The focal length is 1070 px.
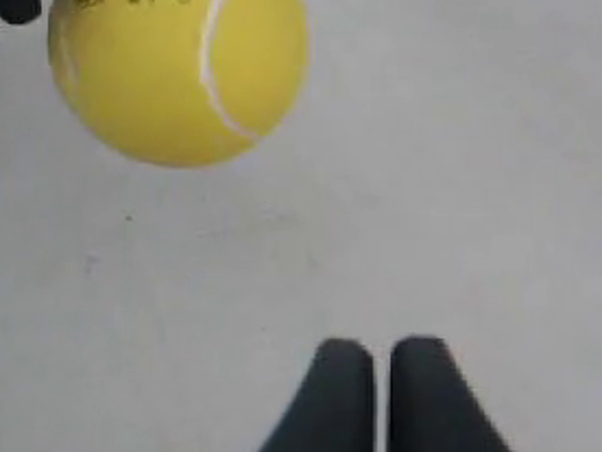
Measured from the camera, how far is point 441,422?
0.316 ft

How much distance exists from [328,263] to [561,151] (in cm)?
9.6

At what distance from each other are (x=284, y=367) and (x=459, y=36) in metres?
0.198

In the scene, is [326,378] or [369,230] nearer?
[326,378]

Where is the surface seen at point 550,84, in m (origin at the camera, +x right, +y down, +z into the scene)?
(0.098, -0.056, 0.414)

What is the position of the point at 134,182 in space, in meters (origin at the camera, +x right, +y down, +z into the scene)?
(-0.062, -0.017, 0.407)

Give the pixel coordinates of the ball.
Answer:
[179,40]

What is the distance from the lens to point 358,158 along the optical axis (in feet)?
1.298

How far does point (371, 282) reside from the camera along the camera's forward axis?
34.1cm

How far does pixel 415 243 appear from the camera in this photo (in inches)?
13.89

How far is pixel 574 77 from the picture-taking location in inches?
16.37

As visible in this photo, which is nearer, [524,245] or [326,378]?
[326,378]

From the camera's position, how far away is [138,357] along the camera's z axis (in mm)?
333

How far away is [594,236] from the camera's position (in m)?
0.340

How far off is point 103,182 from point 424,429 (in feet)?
1.075

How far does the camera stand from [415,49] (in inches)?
17.87

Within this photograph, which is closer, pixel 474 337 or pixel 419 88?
pixel 474 337
